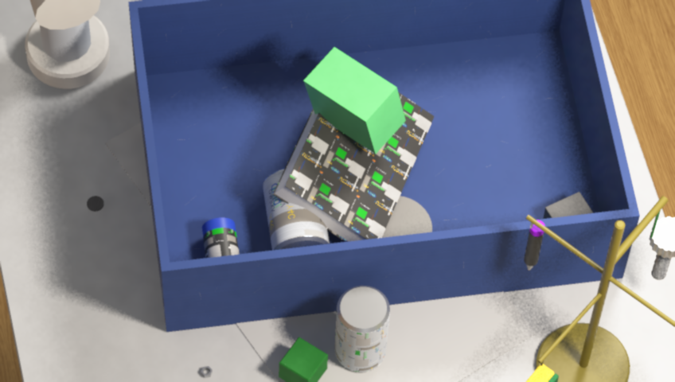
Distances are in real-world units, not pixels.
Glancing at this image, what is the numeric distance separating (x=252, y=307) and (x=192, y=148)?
274 mm

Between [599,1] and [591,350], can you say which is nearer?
[591,350]

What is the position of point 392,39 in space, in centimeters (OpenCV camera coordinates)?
(7.5, -20.7, 335.8)

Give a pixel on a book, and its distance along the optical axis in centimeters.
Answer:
(352, 174), 319.2 centimeters

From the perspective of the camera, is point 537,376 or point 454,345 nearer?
point 537,376

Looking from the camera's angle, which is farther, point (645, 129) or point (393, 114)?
point (645, 129)

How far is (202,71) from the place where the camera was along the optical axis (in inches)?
132.02

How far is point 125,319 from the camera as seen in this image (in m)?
3.169

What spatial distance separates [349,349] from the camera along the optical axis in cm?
308.6

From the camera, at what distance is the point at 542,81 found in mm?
3359

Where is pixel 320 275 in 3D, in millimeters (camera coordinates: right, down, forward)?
(-21, 106, 3085)

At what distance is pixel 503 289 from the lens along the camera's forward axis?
3.194 m

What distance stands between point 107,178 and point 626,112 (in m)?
0.708

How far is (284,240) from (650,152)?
4.436 ft

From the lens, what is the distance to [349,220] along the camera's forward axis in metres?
3.168

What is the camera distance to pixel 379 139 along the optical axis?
10.355 feet

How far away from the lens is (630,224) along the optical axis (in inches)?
121.41

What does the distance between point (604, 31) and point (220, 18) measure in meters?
1.376

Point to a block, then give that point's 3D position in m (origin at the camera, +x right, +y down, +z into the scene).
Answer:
(355, 100), at (0.023, -0.115, 3.115)
